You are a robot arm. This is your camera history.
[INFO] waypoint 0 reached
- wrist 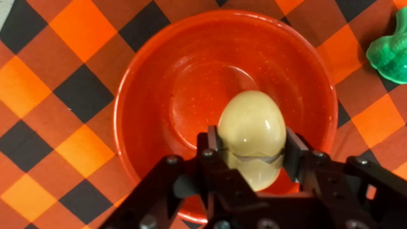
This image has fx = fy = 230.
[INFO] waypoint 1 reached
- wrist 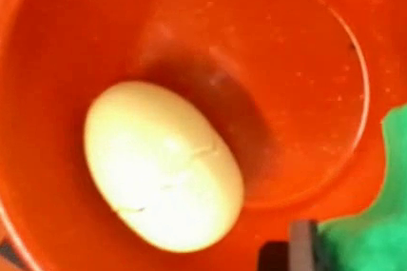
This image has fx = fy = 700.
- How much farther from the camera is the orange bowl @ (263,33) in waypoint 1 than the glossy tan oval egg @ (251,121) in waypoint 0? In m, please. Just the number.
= 0.111
